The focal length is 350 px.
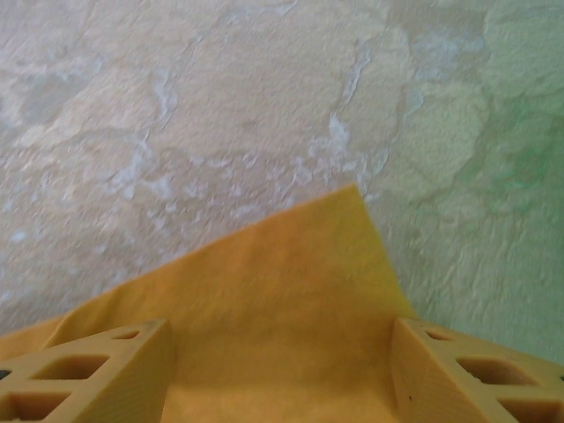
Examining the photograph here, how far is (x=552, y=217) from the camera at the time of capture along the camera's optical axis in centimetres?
10.3

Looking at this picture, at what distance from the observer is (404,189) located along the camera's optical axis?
0.104 m

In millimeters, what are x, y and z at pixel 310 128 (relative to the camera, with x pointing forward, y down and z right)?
(106, -25, 9)

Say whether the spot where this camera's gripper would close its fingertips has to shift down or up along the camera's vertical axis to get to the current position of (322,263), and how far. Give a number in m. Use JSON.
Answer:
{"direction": "up", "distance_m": 0.019}

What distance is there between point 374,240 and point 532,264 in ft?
0.158

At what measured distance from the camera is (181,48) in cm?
10.9

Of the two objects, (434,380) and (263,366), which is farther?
(263,366)

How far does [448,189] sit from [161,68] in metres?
0.096

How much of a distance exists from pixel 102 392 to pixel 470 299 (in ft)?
0.315

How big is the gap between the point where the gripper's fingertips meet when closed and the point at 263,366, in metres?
0.012

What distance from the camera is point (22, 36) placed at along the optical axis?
0.110 m

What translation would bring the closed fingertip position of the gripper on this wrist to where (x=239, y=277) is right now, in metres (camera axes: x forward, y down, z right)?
(0.005, -0.015, -0.012)

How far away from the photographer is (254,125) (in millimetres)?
106

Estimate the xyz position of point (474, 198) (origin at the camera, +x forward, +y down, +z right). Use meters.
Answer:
(0.104, -0.003, 0.059)

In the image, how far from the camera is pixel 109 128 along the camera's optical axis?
10.7 cm

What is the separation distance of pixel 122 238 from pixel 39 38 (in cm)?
7.0

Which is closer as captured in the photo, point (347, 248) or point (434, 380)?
point (434, 380)

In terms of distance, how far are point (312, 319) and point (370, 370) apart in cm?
2.2

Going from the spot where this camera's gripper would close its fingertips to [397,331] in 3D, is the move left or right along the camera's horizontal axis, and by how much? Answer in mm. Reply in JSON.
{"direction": "right", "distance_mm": 30}

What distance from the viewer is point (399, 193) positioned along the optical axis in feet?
0.342

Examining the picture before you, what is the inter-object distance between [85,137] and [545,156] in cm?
14.1

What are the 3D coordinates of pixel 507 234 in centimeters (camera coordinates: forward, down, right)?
(10.3, 0.8, 6.8)

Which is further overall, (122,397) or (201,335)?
(201,335)

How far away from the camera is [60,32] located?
0.361ft

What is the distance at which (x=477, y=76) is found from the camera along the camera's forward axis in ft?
0.353
